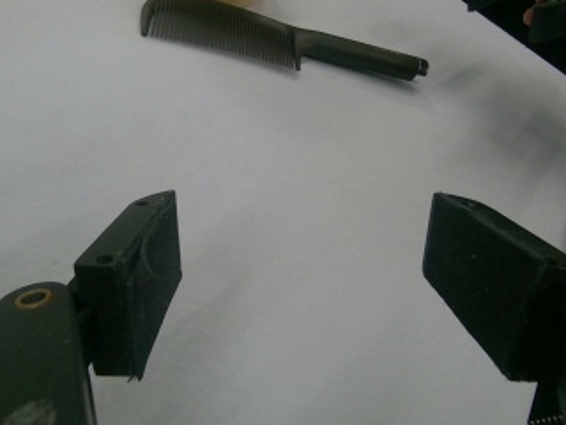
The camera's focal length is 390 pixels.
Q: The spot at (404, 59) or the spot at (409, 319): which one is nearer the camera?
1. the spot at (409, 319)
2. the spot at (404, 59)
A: 1. the spot at (409, 319)
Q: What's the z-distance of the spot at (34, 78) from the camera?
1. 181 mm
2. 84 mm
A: 1. 181 mm
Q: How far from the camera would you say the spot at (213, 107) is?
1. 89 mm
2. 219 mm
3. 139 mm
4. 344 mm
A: 2. 219 mm
